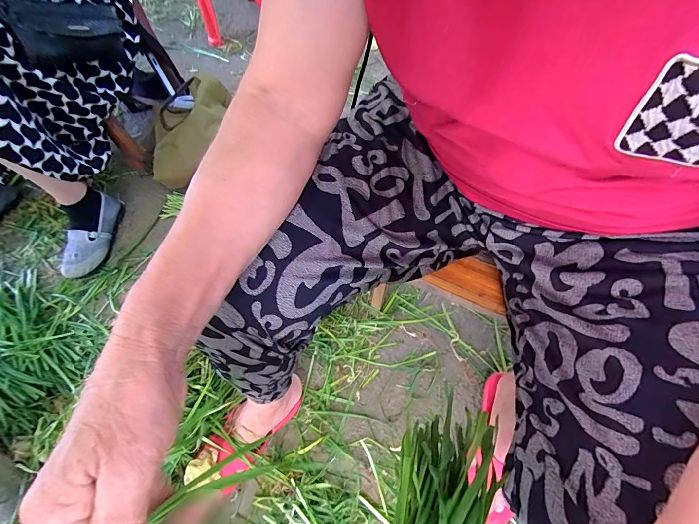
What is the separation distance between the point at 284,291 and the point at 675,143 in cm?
25.9

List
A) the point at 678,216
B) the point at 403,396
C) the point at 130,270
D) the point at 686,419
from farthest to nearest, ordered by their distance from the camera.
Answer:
the point at 130,270 > the point at 403,396 > the point at 678,216 > the point at 686,419

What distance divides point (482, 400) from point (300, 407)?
0.34 metres

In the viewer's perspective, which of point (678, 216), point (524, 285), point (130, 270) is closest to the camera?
point (678, 216)

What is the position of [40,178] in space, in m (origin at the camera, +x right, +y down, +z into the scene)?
(-0.623, -0.169, 0.669)

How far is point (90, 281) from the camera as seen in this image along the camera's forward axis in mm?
792

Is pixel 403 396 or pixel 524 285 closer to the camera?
pixel 524 285

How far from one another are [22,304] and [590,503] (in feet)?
3.27

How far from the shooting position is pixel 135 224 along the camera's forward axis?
86.9cm

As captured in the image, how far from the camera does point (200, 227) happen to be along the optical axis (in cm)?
23.0

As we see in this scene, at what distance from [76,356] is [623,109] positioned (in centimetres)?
92.1

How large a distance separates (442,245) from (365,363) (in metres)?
0.40

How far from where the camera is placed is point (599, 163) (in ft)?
0.72

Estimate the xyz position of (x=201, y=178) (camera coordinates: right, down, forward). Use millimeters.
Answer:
(-112, -63, 255)

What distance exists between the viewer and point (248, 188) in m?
0.25

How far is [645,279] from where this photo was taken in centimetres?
25.9

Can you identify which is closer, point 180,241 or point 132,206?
point 180,241

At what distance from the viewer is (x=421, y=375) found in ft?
2.20

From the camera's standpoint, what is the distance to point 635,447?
20.6cm

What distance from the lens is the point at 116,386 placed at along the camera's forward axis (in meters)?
0.18

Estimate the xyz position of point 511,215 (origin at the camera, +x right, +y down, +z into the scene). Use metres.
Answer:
(0.147, -0.043, 0.314)

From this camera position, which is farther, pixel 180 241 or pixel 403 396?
pixel 403 396

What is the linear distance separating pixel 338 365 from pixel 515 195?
51.0cm
